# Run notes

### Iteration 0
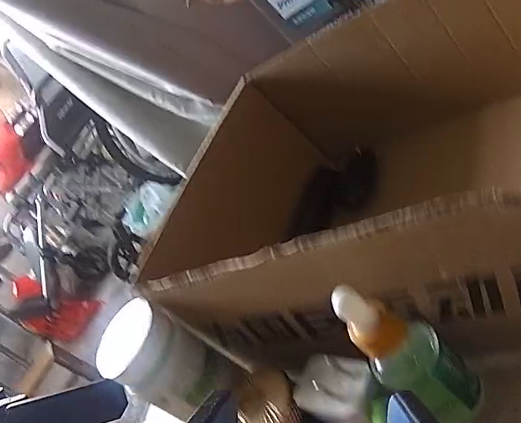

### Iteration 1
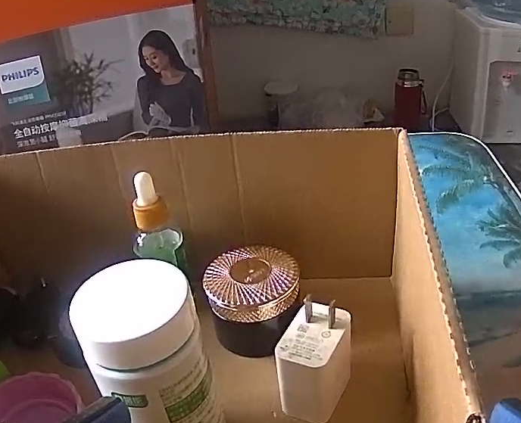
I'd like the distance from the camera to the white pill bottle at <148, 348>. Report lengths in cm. 21.3 centimetres.
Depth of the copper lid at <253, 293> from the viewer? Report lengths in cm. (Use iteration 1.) It's about 32.4 centimetres away.
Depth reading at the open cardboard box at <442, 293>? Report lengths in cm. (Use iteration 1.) That's 20.6 centimetres.
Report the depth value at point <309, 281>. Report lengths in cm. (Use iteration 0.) Roughly 26.4 centimetres from the viewpoint.
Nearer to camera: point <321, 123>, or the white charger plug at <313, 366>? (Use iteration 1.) The white charger plug at <313, 366> sits closer.
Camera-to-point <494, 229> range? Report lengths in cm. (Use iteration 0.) Point <494, 229> sits about 19.2 centimetres away.
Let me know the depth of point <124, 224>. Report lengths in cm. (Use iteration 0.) Point <124, 224> sits about 195.0 centimetres away.
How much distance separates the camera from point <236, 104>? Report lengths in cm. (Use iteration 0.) Looks like 46.4 centimetres.
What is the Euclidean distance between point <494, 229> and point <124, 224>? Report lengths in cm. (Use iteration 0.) About 184.5 centimetres, straight-line.
